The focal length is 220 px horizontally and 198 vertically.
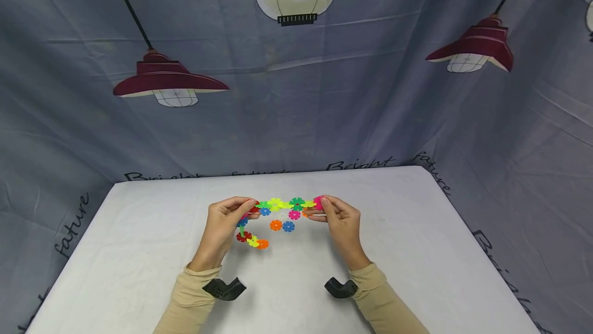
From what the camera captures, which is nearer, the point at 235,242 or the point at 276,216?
the point at 235,242

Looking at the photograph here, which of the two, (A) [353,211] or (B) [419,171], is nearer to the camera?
(A) [353,211]

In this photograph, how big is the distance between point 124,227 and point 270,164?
42.8 cm

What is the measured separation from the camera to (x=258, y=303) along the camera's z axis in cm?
46.0

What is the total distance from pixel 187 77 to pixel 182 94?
0.043m

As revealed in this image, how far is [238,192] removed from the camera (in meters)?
0.667

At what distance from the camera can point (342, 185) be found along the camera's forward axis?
26.70 inches

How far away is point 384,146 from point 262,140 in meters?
0.375

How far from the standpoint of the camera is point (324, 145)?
1.972 ft

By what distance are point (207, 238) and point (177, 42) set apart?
362 millimetres

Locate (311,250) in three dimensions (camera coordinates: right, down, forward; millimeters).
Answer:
(50, 226, 535)

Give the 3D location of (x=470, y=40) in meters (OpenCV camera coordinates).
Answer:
(0.369, -0.288, 0.449)

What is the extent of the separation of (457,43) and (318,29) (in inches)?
12.21

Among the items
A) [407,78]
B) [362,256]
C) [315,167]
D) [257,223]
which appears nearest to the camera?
[362,256]

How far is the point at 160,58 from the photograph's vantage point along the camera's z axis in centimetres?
36.3

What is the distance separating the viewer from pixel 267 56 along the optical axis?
1.260 ft

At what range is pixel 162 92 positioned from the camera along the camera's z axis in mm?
414

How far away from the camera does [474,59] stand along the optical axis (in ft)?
1.569

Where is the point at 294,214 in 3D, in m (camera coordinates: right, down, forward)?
(0.008, 0.144, 0.602)

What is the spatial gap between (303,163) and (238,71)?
347 mm

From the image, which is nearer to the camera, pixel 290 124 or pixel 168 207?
pixel 290 124

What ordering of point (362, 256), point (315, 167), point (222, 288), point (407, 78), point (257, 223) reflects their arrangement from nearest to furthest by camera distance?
point (222, 288)
point (362, 256)
point (407, 78)
point (257, 223)
point (315, 167)

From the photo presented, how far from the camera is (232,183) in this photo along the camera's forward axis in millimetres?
684
